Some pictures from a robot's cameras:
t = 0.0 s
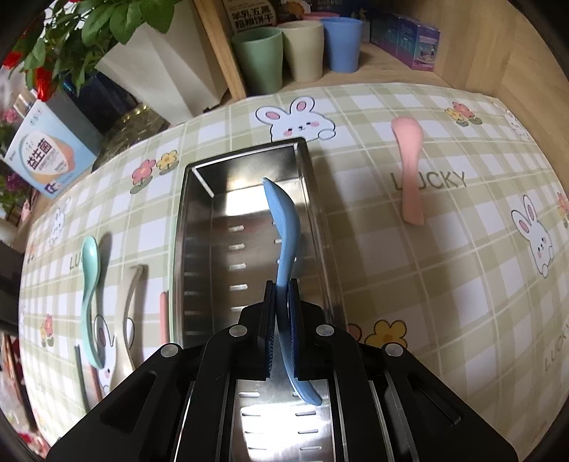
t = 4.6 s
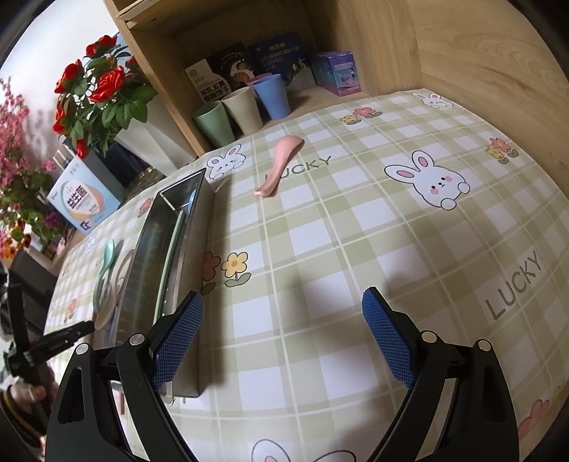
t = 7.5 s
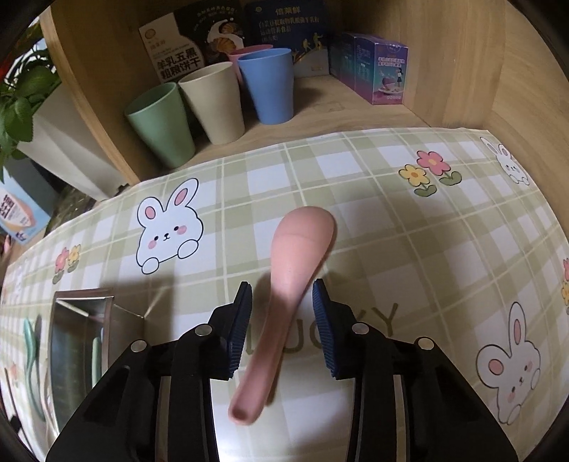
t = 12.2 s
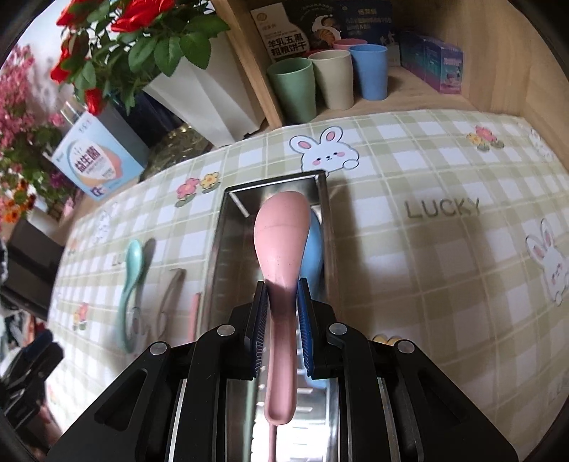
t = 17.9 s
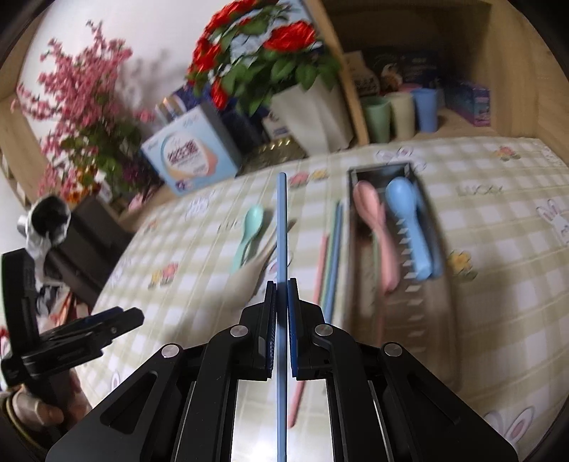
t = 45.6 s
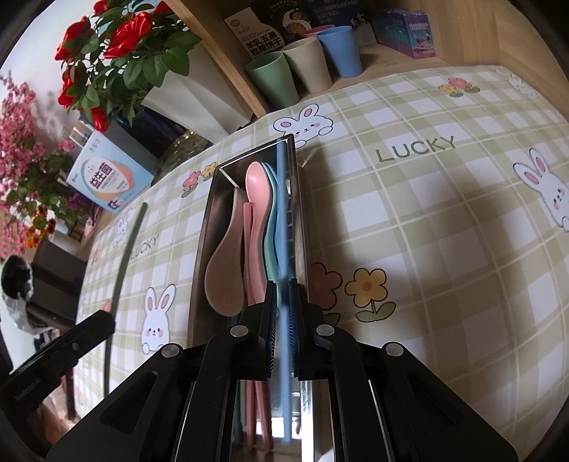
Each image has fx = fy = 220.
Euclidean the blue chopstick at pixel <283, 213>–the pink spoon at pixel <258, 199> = 4.0 cm
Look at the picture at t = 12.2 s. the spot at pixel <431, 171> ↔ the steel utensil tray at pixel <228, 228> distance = 22.2 cm
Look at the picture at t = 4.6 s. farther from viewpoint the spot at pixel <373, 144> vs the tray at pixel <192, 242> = The spot at pixel <373, 144>
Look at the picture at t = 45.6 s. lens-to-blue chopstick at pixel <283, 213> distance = 17.7 cm
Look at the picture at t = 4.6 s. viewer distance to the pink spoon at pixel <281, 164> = 28.8 cm
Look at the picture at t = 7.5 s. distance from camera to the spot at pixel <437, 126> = 23.2 cm
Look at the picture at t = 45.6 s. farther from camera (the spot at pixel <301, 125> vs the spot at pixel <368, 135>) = The spot at pixel <301, 125>
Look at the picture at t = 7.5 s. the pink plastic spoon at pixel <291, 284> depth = 12.6 cm
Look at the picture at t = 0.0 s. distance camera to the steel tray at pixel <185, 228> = 13.8 cm
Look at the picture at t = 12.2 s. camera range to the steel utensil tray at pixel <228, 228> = 19.2 cm
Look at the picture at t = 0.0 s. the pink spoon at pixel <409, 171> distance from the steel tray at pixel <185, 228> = 19.4 cm
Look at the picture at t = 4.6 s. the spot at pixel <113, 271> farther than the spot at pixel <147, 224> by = 4.5 cm
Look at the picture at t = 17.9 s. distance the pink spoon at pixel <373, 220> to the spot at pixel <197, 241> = 31.7 cm
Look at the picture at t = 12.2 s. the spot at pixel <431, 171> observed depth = 19.4 cm
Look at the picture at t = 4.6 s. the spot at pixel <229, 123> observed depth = 44.2 cm
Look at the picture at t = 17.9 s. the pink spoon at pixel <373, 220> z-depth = 24.7 cm
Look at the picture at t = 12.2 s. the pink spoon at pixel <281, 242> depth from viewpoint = 12.6 cm
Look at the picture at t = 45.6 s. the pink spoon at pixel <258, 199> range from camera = 20.4 cm
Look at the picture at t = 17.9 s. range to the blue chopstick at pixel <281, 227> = 14.9 cm
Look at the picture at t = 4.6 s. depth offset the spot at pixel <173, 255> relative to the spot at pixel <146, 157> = -15.6 cm
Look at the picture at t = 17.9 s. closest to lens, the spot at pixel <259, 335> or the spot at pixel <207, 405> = The spot at pixel <207, 405>
